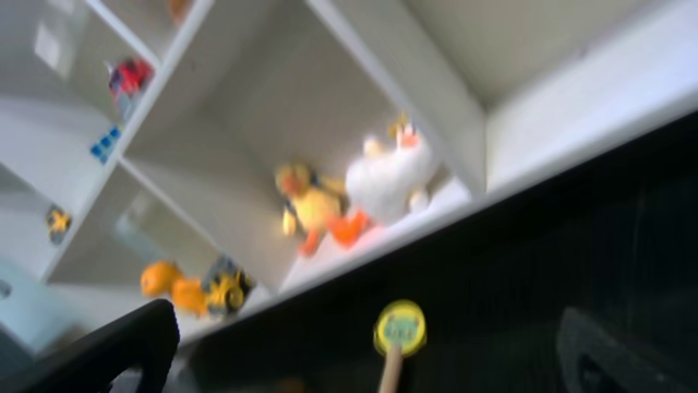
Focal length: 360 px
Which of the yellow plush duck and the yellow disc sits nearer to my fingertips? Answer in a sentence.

The yellow disc is the nearer one.

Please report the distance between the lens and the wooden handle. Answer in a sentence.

The wooden handle sits about 340 mm away.

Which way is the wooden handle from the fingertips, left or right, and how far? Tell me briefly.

42 mm right to line up with the wooden handle.

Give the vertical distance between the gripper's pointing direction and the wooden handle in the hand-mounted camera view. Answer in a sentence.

Offset is 221 mm down.

